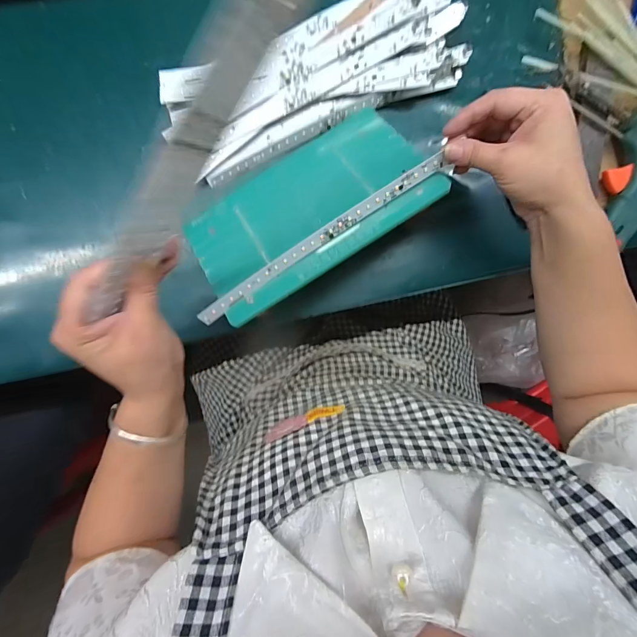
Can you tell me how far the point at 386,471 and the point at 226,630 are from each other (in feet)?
0.386

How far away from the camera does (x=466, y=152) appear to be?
29.8 cm

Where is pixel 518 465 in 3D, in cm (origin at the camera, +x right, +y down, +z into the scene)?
(13.1, 9.7, 23.0)

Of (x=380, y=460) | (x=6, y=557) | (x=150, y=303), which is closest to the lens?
(x=380, y=460)

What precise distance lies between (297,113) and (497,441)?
1.196 feet

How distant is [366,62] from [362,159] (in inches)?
4.03

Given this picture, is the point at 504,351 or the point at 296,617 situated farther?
the point at 504,351

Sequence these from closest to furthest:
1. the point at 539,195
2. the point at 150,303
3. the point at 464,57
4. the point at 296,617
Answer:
1. the point at 296,617
2. the point at 150,303
3. the point at 539,195
4. the point at 464,57

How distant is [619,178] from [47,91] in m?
0.626

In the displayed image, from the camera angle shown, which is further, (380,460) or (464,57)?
(464,57)

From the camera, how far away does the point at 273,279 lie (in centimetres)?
32.3

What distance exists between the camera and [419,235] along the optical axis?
0.405 m

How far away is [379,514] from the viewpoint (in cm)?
20.9

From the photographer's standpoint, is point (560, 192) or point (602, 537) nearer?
point (602, 537)

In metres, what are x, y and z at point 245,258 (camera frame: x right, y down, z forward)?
(-0.072, -0.059, 0.347)

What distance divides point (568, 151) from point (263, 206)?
26.6cm

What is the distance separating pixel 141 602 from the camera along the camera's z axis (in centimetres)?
20.0

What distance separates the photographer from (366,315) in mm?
539

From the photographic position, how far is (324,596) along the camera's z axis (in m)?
0.172

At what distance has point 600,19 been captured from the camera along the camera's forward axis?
0.359 m

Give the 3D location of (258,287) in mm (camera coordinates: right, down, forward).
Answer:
(-55, -28, 323)

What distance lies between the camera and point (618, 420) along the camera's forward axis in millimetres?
288

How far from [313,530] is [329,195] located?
11.22 inches
